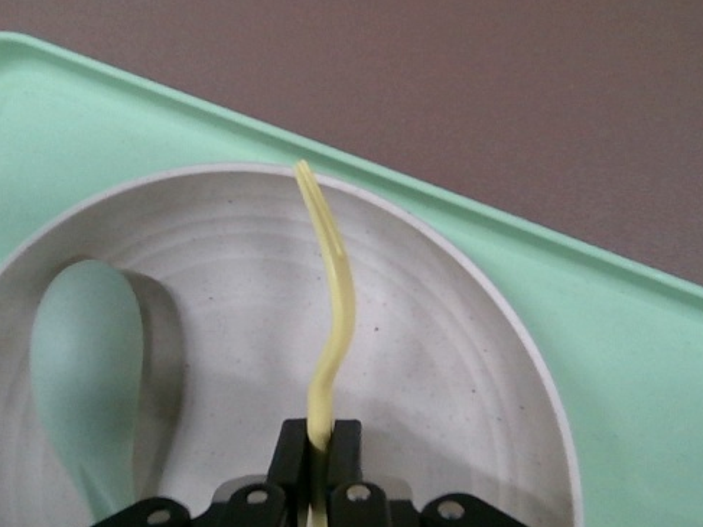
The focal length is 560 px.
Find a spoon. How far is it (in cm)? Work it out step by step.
Position in the image: (87, 335)
Endpoints: (87, 260), (87, 503)
Size in the image = 503 - 260 = 243 px
True size ≈ 7.3 cm
Distance from the camera = focal length * true size / size in the image = 560 * 7.3 / 243 = 16.8 cm
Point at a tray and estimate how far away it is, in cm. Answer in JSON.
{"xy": [687, 383], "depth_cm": 17.3}
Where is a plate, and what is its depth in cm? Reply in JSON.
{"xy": [446, 383], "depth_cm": 17.8}
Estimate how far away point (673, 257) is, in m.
0.178
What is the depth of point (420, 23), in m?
0.191
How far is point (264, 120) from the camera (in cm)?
19.5
